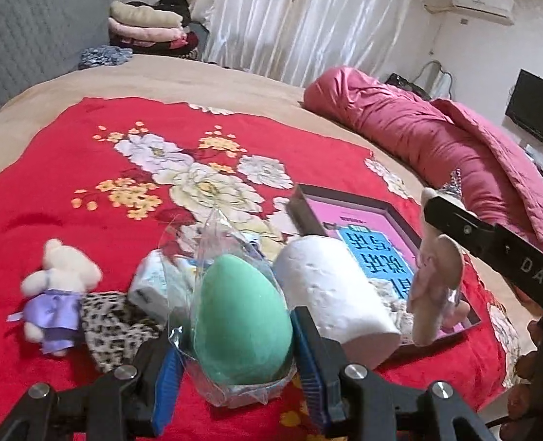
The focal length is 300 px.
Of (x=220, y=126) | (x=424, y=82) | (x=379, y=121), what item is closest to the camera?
(x=220, y=126)

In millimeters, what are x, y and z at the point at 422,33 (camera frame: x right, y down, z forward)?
(1870, -2262, 2759)

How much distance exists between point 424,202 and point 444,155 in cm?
87.1

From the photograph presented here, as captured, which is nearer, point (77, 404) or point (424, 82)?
point (77, 404)

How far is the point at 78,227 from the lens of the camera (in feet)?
0.95

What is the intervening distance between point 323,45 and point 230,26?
964 mm

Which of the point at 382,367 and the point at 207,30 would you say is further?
the point at 207,30

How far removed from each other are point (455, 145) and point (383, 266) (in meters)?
0.70

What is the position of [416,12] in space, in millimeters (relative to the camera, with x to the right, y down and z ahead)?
(1762, -2438, 2569)

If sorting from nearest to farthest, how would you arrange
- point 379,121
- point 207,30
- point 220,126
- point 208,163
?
point 208,163 < point 220,126 < point 379,121 < point 207,30

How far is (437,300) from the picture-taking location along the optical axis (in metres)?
0.15

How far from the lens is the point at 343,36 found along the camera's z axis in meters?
2.67

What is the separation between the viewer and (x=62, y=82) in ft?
2.37

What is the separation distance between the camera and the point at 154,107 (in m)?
0.66

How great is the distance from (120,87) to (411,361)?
992 millimetres

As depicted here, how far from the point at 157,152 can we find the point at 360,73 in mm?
1105

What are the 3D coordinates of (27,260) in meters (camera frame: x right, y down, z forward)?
(-0.243, 0.037, 0.225)

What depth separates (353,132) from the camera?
120.4 cm

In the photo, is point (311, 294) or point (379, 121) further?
point (379, 121)

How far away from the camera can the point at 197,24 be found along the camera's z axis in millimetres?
2165

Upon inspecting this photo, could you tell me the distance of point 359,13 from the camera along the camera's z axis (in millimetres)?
2514

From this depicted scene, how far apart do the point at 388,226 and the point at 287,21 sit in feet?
8.94

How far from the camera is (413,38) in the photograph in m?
2.79
